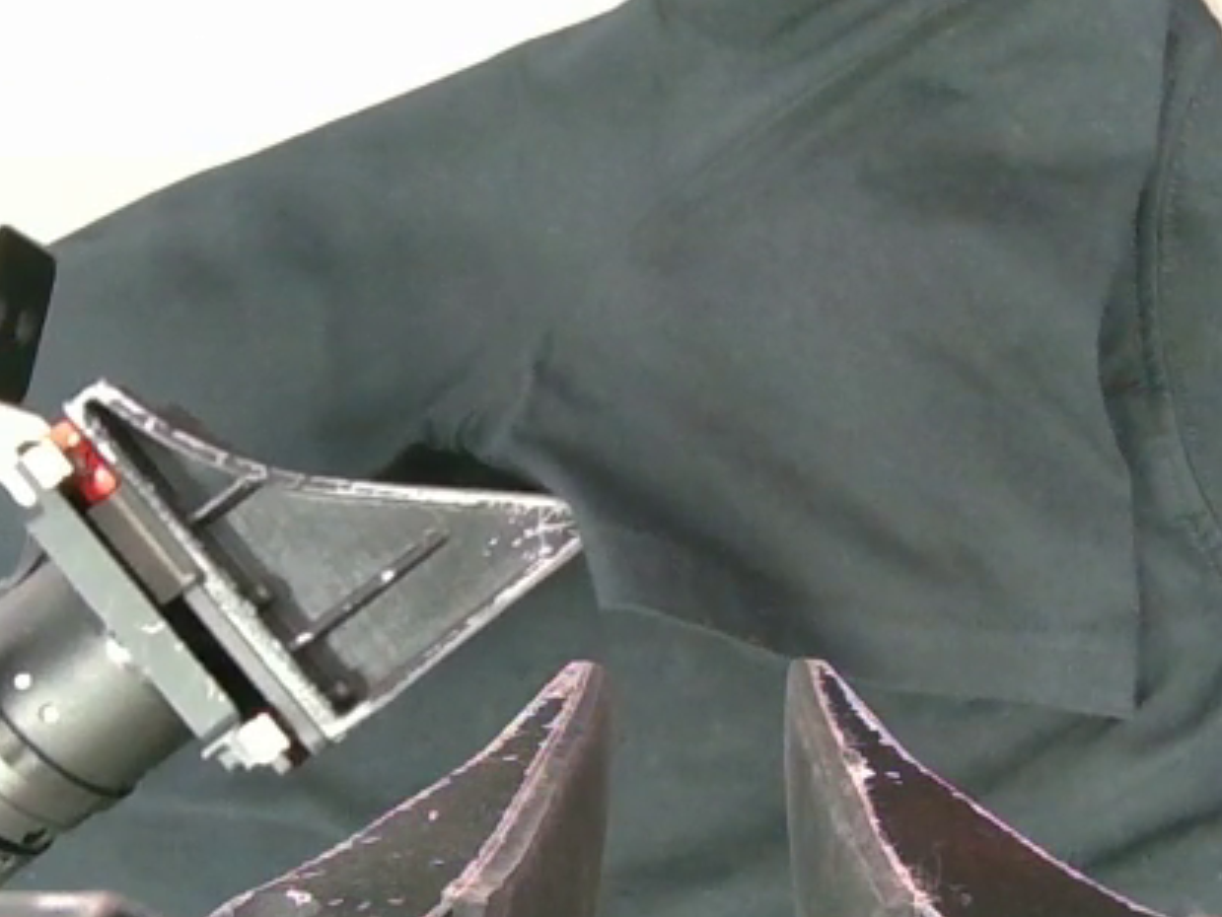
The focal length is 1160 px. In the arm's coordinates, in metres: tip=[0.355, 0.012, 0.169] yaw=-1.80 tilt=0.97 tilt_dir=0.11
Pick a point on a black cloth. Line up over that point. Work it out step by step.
Black cloth: at (853, 261)
Spot straight below the gripper: (965, 618)
Offset right in the picture ≈ -0.029 m
Offset up in the picture ≈ 0.090 m
Picture right, in the arm's axes = (cos(yaw), sin(yaw)) = (cos(-1.80), sin(-1.80)) = (-0.227, -0.974)
Picture up, in the arm's axes = (-sin(yaw), cos(yaw)) = (0.974, -0.227)
Move = offset right · picture right + offset up · picture up = -0.029 · (-0.227, -0.974) + 0.090 · (0.974, -0.227) = (0.094, 0.008) m
New position = tip + move = (0.355, 0.012) + (0.094, 0.008) = (0.449, 0.020) m
Distance to move = √(0.094² + 0.008²) = 0.094 m
Lined up already (within 0.02 m)? 0.094 ≥ 0.02, so no
